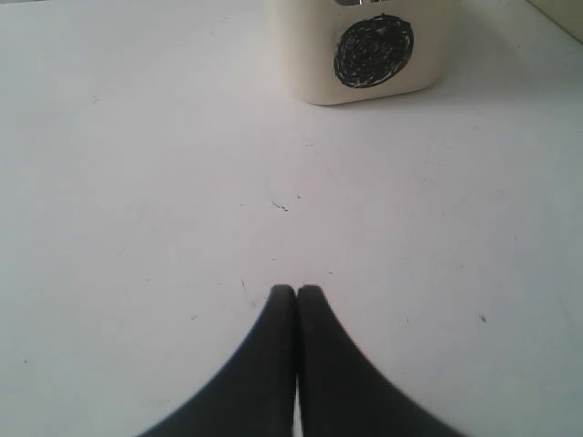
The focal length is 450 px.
Prompt: What distance is the point at column 472, row 194 from the camera at? Reply in plain English.
Response: Around 0.313 m.

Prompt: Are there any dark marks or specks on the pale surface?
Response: Yes, several small ones.

Prompt: how much further back is the point at column 364, row 50 compared to the point at column 117, row 398
Reply in plain English.
Response: My estimate is 0.130 m.

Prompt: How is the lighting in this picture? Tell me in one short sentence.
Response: The light is soft and fairly even, with no harsh shadows.

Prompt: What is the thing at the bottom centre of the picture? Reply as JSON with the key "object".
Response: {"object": "dark gripper"}

Prompt: Estimate, in the real 3D scene, the distance from the point at column 364, row 50 to the point at column 475, row 288. Reply in plain English.
Response: About 0.199 m, straight-line.

